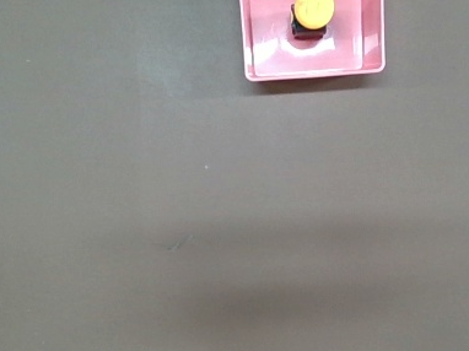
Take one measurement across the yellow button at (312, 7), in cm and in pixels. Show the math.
Real size ≈ 3.9 cm
Endpoints: (294, 7), (333, 7)
Size in the image = 333 - 294 = 39 px
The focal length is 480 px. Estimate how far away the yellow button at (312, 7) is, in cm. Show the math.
Depth = focal length × real size / size in the image = 480 × 3.9 / 39 = 48.0 cm
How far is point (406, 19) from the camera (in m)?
0.541
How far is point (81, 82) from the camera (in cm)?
55.5
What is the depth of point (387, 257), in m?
0.607
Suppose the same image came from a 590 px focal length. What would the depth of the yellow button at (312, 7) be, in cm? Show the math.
Depth = focal length × real size / size in the image = 590 × 3.9 / 39 = 59.0 cm
